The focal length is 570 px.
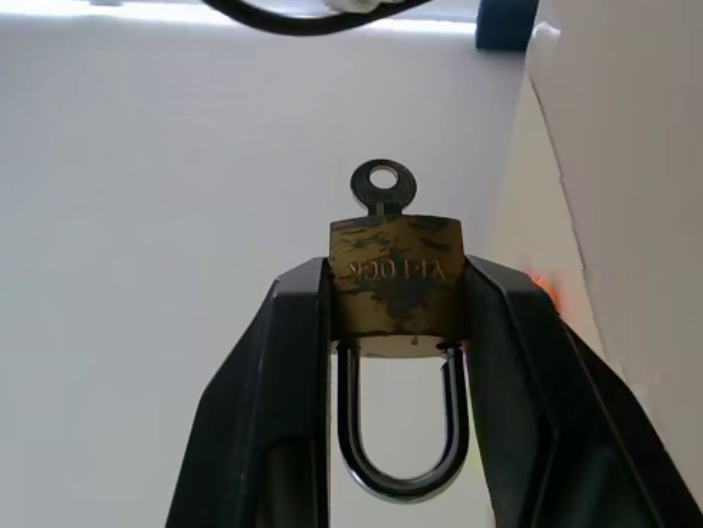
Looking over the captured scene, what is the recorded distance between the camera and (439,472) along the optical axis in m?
0.092

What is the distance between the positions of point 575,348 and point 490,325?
13mm

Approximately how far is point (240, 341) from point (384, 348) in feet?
0.094

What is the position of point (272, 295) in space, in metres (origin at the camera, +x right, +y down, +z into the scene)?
(-0.012, 0.005, 0.084)

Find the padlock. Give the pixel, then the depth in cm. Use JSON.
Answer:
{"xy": [397, 291], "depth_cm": 9.2}

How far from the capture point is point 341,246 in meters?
0.100

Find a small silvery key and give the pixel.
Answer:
(383, 186)

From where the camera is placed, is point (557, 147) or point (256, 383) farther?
point (557, 147)

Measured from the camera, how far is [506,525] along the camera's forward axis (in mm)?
73

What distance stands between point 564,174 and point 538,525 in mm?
453

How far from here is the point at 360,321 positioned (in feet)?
0.299

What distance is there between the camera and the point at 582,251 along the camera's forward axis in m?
0.421

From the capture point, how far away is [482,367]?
8.6cm

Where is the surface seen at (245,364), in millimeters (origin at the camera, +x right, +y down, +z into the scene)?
(-13, 13, 71)

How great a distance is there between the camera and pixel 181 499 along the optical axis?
59mm

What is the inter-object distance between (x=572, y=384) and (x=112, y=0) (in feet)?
4.359

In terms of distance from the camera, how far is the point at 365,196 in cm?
10.9
